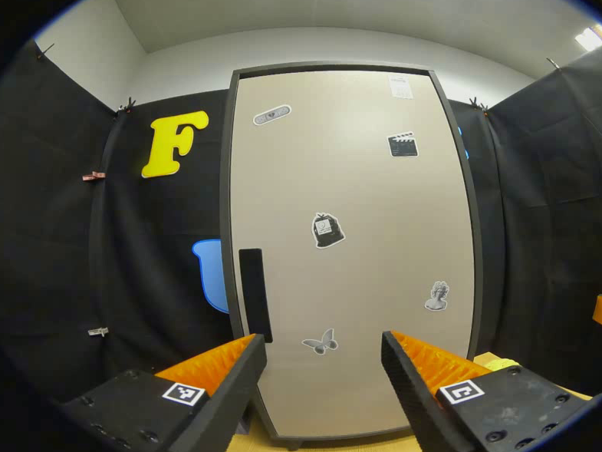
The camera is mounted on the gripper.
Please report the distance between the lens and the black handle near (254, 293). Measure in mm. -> About 334mm.
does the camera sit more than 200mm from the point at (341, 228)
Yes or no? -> Yes.
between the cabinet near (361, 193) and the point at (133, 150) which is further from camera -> The point at (133, 150).
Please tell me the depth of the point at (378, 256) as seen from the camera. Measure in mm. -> About 329mm.
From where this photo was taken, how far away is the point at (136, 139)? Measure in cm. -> About 85.1cm.
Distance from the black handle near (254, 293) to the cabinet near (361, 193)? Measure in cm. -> About 22.2cm.
